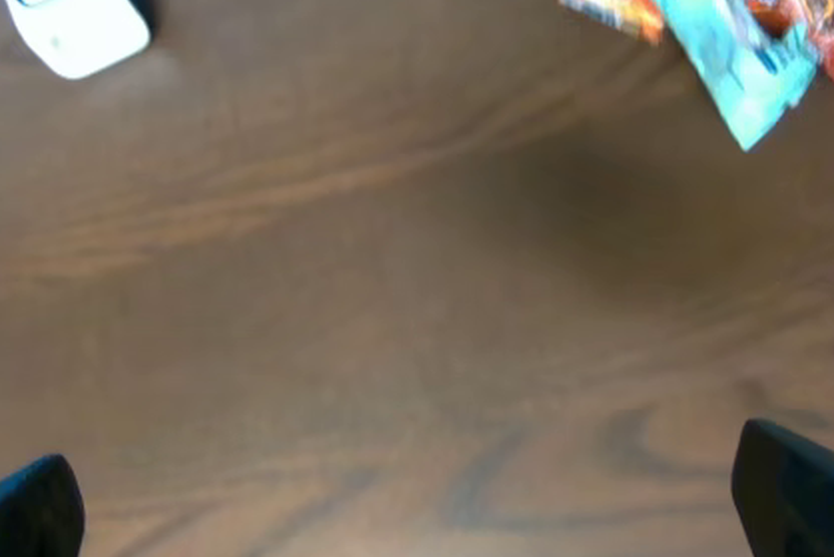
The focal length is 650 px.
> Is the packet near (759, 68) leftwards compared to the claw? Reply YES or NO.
NO.
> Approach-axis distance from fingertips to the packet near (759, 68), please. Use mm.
Roughly 310 millimetres.
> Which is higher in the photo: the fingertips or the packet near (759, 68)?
The packet near (759, 68).
